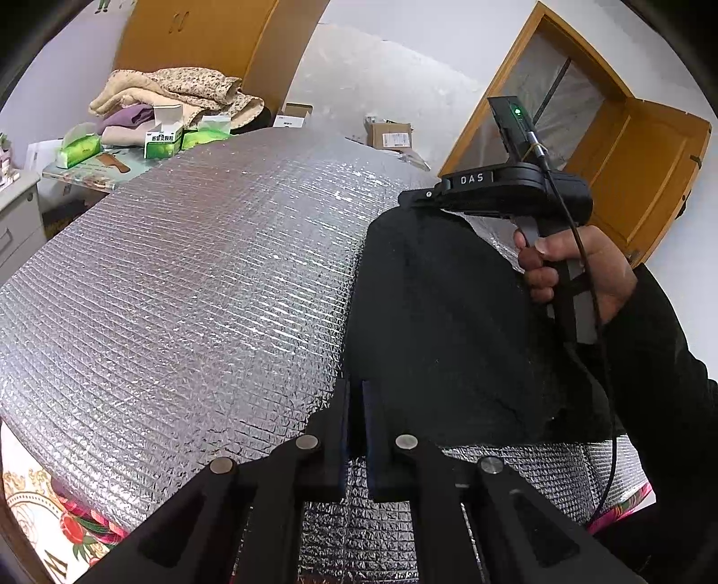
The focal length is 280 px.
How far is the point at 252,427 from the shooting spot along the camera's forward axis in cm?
10.6

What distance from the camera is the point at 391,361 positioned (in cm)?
13.7

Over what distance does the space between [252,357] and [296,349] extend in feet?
0.080

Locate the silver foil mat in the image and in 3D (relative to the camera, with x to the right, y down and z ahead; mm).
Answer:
[202,278], at (-93, -22, 147)

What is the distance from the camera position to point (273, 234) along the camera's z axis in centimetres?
20.0

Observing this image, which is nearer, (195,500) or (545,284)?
(195,500)

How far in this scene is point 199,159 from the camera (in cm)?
25.4

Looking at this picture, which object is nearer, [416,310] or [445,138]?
[416,310]

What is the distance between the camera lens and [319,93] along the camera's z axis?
3.621ft

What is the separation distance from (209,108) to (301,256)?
70.2cm

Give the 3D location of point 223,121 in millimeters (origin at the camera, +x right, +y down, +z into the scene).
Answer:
(-335, -487, 509)

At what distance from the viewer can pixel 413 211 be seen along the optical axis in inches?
9.12

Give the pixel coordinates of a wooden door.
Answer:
[628,157]

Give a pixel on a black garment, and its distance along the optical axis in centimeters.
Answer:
(439, 315), 16.2 centimeters

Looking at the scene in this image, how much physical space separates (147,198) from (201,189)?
5.5 centimetres

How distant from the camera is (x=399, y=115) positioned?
115.9cm

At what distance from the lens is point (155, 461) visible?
0.076 m

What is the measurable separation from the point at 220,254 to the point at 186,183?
0.123 meters

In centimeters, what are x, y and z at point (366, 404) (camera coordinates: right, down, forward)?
(0.4, 3.2, 9.6)

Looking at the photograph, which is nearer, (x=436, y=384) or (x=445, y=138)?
(x=436, y=384)
